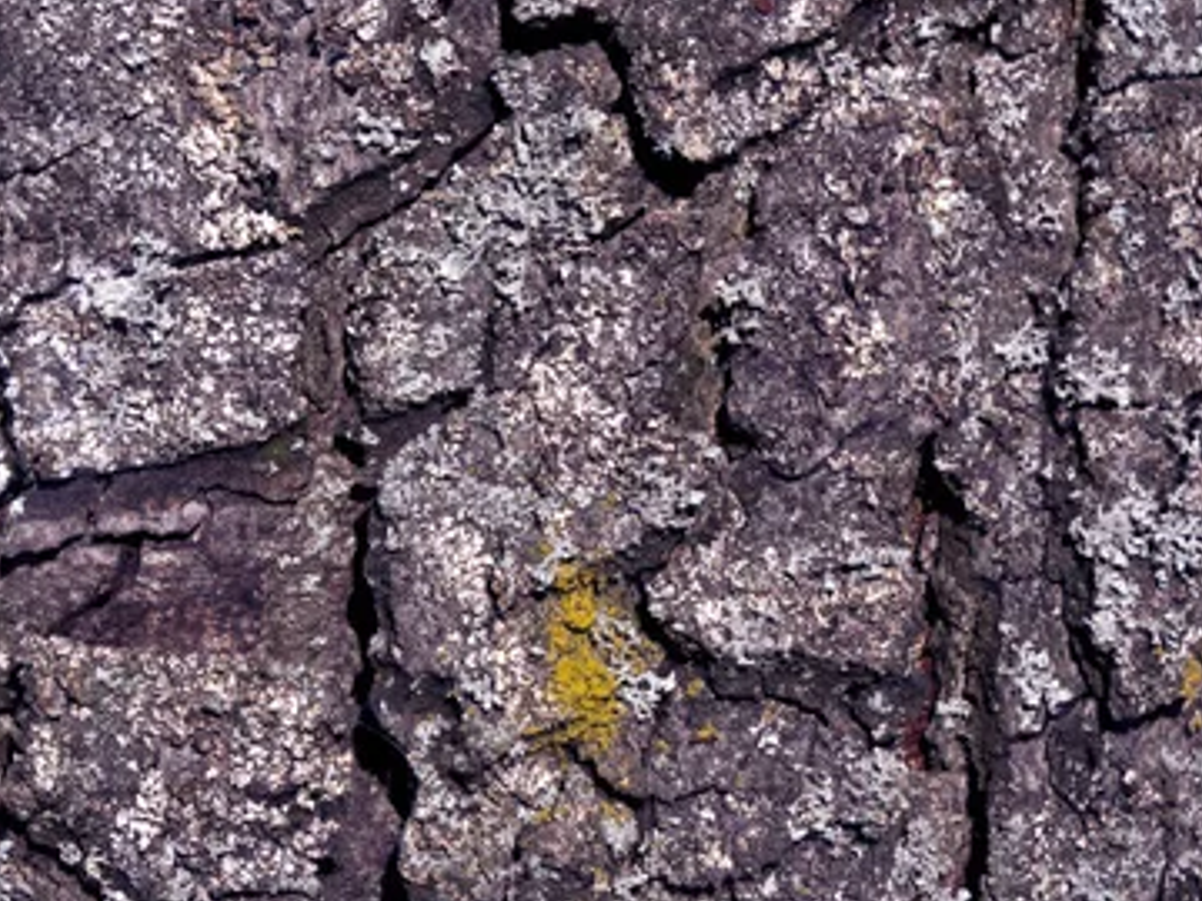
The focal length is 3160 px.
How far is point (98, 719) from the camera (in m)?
0.476
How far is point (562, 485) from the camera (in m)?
0.468
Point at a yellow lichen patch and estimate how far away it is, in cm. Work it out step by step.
Position in the image: (592, 659)
Opposite edges: (589, 568), (595, 752)
Span in the image = sqrt((595 - 589)^2 + (752 - 568)^2) = 184 px
True span: about 2.7 cm
Distance = focal length * true span / span in the image = 3160 * 2.7 / 184 = 46.4 cm
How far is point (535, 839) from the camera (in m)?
0.472
